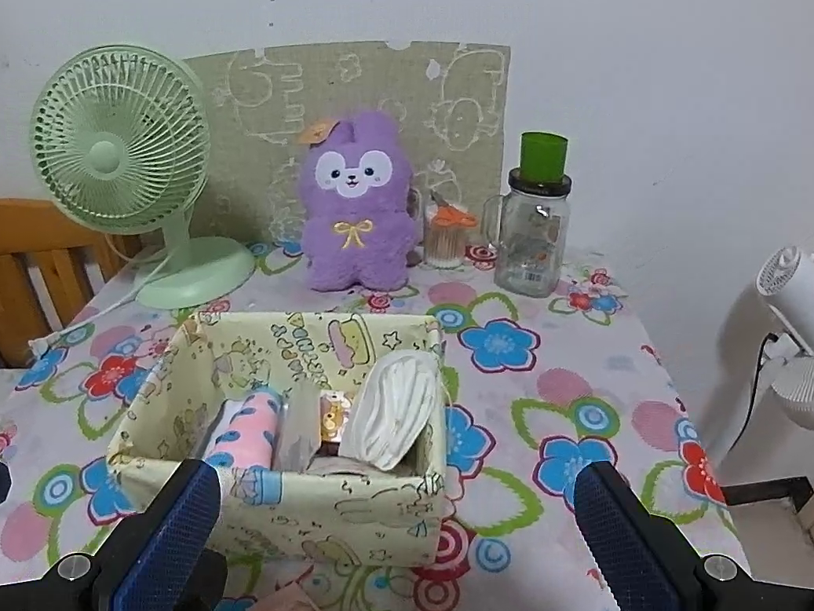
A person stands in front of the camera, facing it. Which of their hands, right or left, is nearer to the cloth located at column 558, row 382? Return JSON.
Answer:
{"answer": "left"}
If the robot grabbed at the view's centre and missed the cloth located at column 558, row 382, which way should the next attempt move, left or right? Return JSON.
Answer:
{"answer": "right"}
